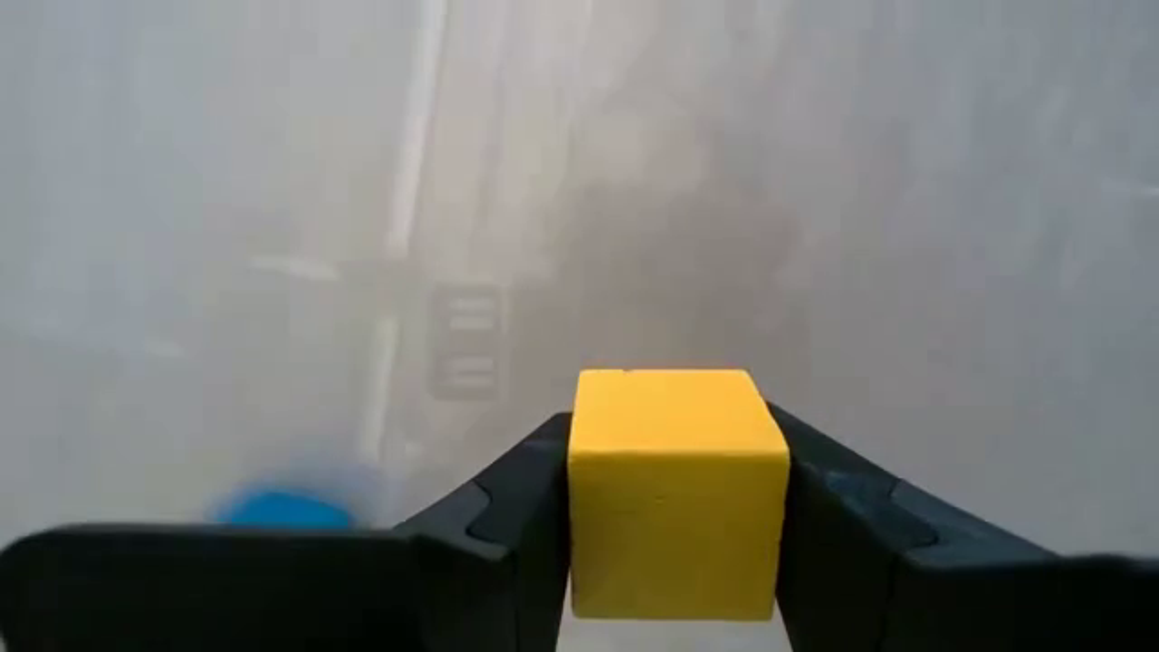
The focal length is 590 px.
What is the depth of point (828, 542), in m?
0.070
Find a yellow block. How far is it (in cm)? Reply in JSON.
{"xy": [680, 489], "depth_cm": 7.5}
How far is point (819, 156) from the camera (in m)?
0.142
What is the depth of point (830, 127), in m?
0.141
